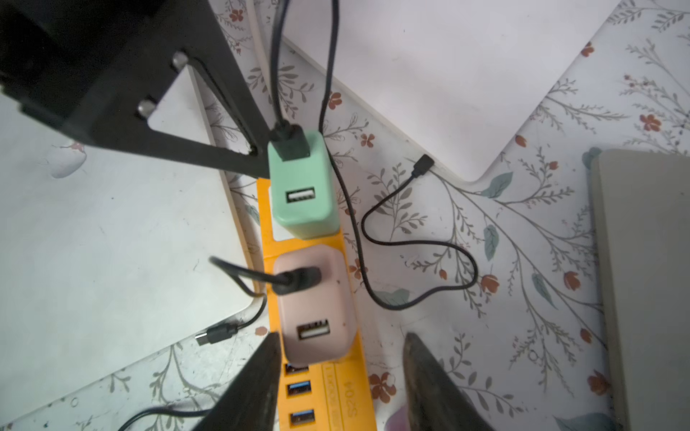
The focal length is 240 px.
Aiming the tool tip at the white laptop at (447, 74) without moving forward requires 8 cm right and 9 cm up.
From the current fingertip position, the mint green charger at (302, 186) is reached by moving 2 cm left, 5 cm up and 3 cm forward.
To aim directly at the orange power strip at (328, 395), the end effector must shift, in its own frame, down.
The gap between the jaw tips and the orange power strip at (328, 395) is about 5 cm.
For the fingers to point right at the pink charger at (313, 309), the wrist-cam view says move up.
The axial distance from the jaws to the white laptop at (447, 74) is 15 cm.
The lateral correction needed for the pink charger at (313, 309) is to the left.
